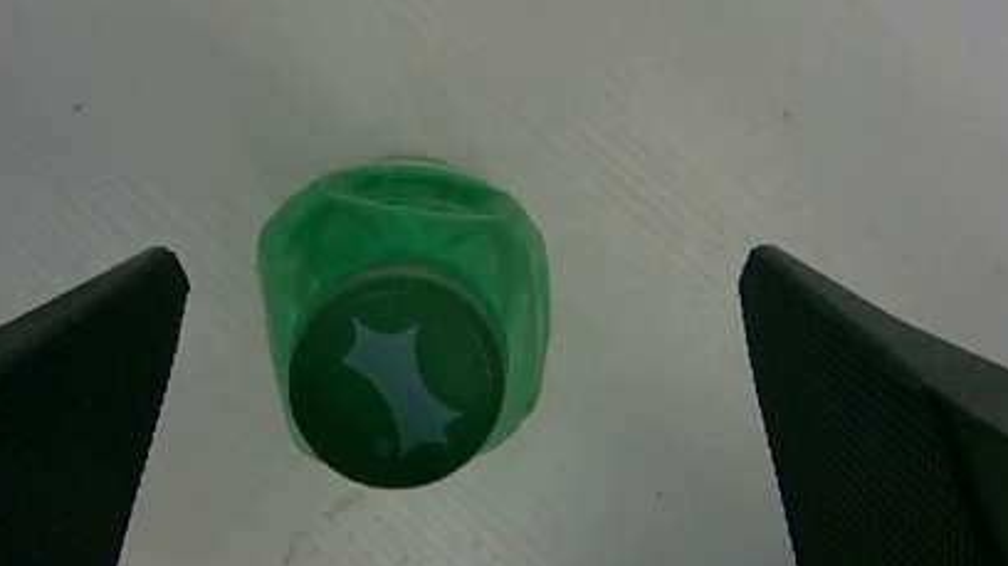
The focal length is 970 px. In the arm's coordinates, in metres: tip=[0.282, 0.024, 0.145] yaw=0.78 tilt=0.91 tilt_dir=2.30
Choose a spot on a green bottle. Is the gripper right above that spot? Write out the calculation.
Green bottle: at (406, 307)
Going straight down, the gripper lands at: (449, 322)
Gap right in the image ≈ -0.006 m
Gap up in the image ≈ 0.004 m
Image right, in the arm's axes = (cos(yaw), sin(yaw)) = (cos(0.78), sin(0.78)) = (0.711, 0.703)
Image up, in the arm's axes = (-sin(yaw), cos(yaw)) = (-0.703, 0.711)
Move = gap right * image right + gap up * image up = -0.006 * (0.711, 0.703) + 0.004 * (-0.703, 0.711) = (-0.007, -0.001) m
Goal = tip + move = (0.282, 0.024) + (-0.007, -0.001) = (0.275, 0.023) m
Length of the move = sqrt((-0.007)^2 + (-0.001)^2) = 0.007 m
Lined up (within 0.02 m)? 0.007 < 0.02, so yes
